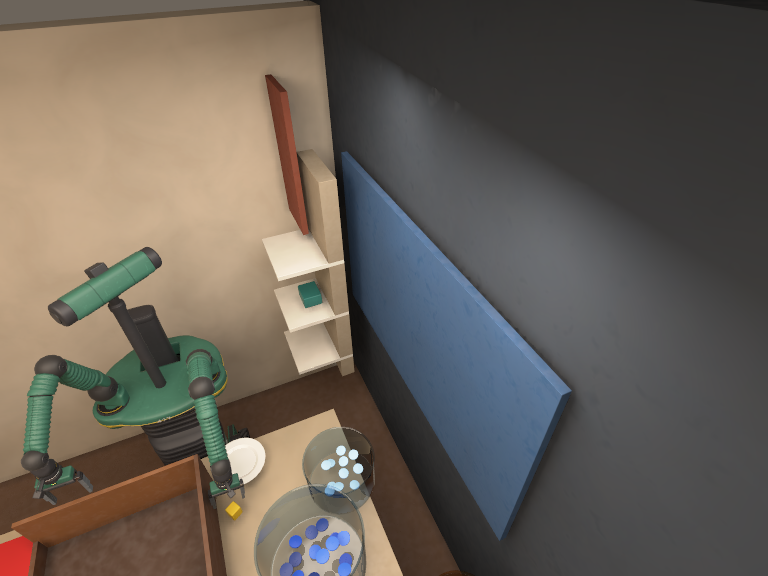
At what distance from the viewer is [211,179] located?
214.9cm

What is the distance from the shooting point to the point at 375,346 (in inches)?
104.99

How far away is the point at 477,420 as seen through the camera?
4.791 ft

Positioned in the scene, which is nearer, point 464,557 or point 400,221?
point 400,221

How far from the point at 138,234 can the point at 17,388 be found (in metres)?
1.176

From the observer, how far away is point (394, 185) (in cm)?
168.2

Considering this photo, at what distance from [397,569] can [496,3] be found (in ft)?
6.207

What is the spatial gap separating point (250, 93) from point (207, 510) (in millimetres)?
1799

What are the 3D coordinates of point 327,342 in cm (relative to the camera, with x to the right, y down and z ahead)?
(-34.5, 33.3, 263.1)

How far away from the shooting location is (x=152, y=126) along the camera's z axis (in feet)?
6.252

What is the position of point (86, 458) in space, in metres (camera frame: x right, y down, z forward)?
(-1.970, 1.129, 2.854)

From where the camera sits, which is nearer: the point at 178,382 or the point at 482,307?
the point at 482,307

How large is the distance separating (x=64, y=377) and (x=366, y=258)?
1316mm

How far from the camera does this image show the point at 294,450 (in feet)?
6.839

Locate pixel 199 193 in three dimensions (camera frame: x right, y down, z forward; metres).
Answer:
(-0.927, -0.475, 2.166)

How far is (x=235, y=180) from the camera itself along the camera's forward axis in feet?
7.224

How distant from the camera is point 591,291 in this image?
88.7cm

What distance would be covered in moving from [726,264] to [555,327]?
0.426 m

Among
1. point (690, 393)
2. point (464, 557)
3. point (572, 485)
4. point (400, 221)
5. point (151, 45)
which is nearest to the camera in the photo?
point (690, 393)

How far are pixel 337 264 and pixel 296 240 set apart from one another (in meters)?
0.290

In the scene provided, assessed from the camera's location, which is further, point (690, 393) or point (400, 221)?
point (400, 221)

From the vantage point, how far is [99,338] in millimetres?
2418

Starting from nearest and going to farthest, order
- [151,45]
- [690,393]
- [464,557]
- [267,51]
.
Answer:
[690,393] < [151,45] < [267,51] < [464,557]
